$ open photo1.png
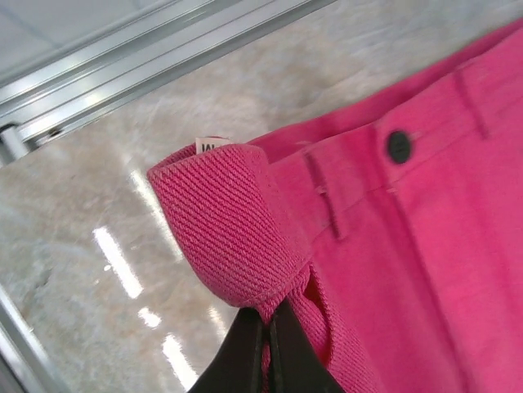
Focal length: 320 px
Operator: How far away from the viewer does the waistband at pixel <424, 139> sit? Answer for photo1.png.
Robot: 199 millimetres
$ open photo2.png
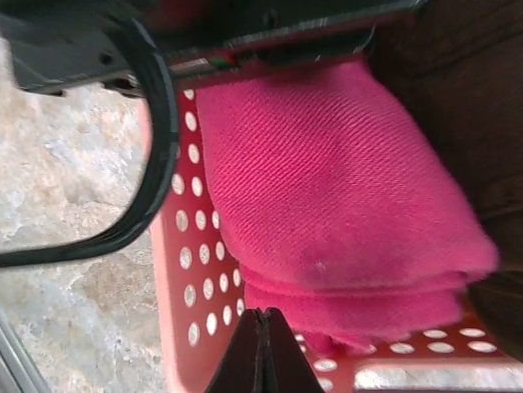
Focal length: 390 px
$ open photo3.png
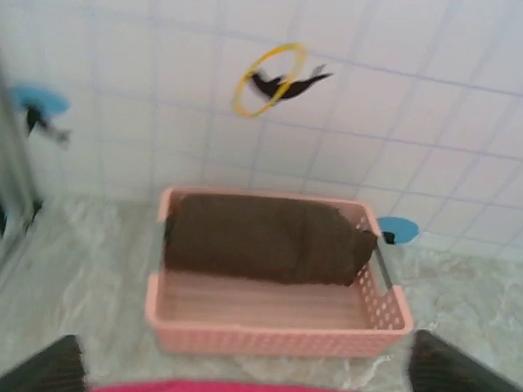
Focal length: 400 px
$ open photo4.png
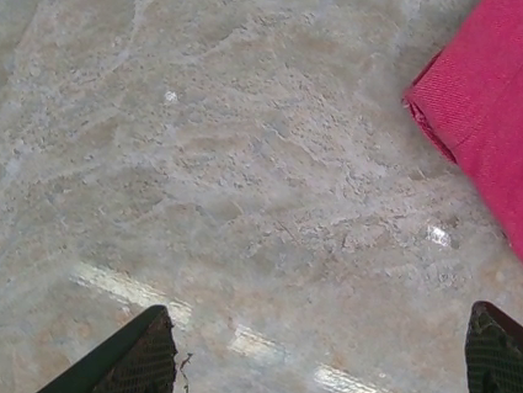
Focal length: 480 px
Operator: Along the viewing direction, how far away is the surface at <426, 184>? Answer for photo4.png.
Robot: 269 millimetres
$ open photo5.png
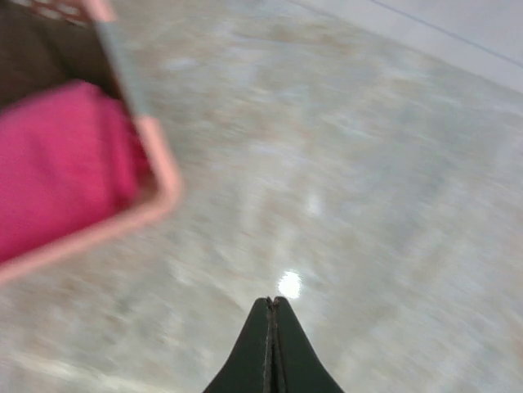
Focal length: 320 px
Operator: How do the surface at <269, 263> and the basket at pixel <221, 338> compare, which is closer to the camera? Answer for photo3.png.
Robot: The basket at pixel <221, 338>
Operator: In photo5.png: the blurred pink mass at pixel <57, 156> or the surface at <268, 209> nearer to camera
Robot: The blurred pink mass at pixel <57, 156>
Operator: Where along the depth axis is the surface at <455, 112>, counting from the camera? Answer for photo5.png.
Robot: 367 millimetres
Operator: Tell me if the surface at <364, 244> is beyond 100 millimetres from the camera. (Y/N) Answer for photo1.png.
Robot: Y
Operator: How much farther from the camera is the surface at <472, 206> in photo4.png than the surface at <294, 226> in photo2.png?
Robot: 156 millimetres
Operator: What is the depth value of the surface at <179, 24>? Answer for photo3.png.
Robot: 432 millimetres
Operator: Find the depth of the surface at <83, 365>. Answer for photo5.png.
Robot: 253 millimetres
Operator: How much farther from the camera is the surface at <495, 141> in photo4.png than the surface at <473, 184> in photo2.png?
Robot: 117 millimetres
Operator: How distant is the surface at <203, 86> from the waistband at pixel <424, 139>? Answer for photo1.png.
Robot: 142 millimetres
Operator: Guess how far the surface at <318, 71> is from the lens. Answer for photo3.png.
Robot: 464 millimetres
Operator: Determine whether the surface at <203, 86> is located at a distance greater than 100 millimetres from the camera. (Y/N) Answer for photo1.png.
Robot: Y
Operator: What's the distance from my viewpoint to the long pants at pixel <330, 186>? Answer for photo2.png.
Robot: 111 millimetres
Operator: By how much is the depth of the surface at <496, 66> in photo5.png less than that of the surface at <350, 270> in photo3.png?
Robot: 147 millimetres
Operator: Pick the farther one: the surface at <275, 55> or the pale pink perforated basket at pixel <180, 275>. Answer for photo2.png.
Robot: The pale pink perforated basket at pixel <180, 275>
